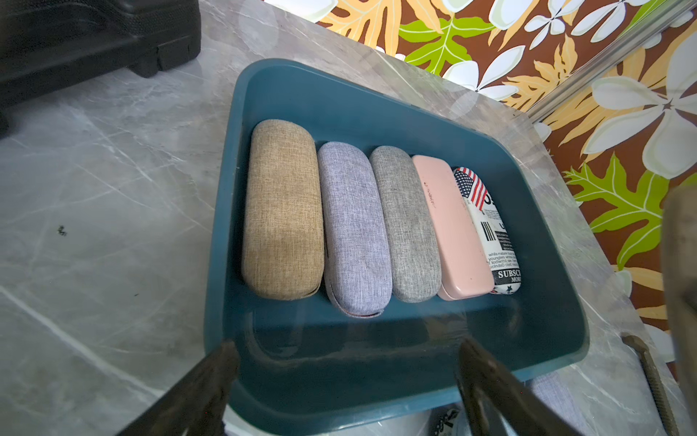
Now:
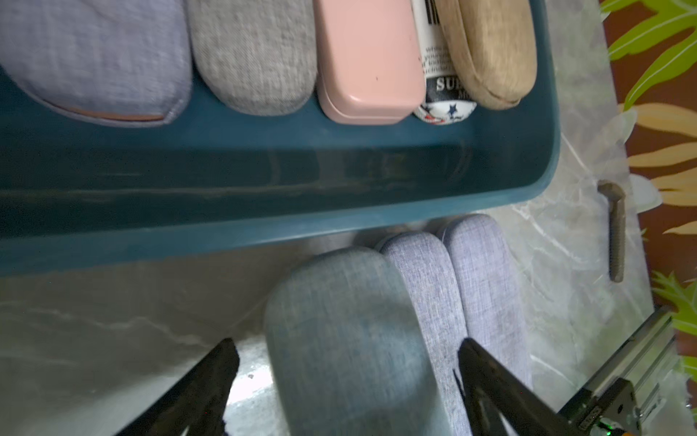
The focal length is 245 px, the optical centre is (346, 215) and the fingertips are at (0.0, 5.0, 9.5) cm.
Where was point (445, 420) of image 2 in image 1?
out of view
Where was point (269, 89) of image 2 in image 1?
[425, 292]
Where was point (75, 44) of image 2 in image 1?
[367, 287]
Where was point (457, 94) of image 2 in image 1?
[510, 279]
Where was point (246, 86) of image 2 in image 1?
[416, 292]
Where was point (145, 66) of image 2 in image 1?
[384, 291]
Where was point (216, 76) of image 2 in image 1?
[403, 288]
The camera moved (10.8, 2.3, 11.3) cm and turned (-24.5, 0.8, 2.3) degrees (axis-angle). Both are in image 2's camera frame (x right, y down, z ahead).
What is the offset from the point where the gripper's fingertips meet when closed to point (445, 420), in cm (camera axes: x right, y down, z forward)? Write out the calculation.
Same point in image 1: out of view, so can't triangulate
Depth by eye ≈ 9.7 cm
Right of the camera ≈ 4.0 cm
Down from the camera ≈ 7.6 cm
Offset = (right, down, depth) − fingertips = (4.0, 7.6, 9.7) − (0.0, 5.0, 9.5) = (4.0, 2.6, 0.2) cm
Would closing now pinch that exact spot? no
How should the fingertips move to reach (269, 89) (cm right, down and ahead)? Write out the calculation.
Same point in image 1: (425, 292)
Lens distortion: small
With the camera's turn undone = (425, 292) rotated by (24.5, -0.8, -2.3) degrees = (419, 182)
Parallax in x = 419 − 269 = 150 px
Pixels from centre = 419 − 346 = 73 px
Depth = (focal length × move right − pixels from centre × move ahead) ÷ parallax = (245 × 10.8 − 73 × 11.3) ÷ 150 = (2646 − 824.9) ÷ 150 = 1821.1 ÷ 150 = 12.1 cm
Right of the camera ≈ -3.8 cm
Down from the camera ≈ -5.8 cm
Offset = (right, down, depth) − fingertips = (-3.8, -5.8, 12.1) − (0.0, 5.0, 9.5) = (-3.8, -10.8, 2.6) cm
Would closing now pinch that exact spot? no
